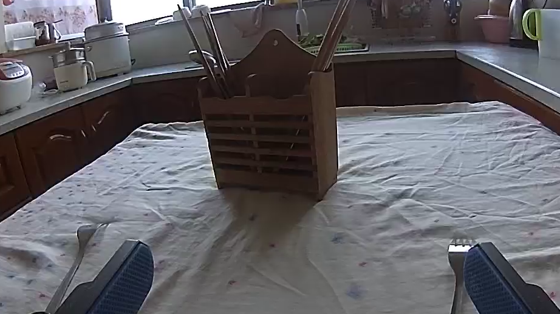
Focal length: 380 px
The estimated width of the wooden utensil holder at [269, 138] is 159 millimetres.
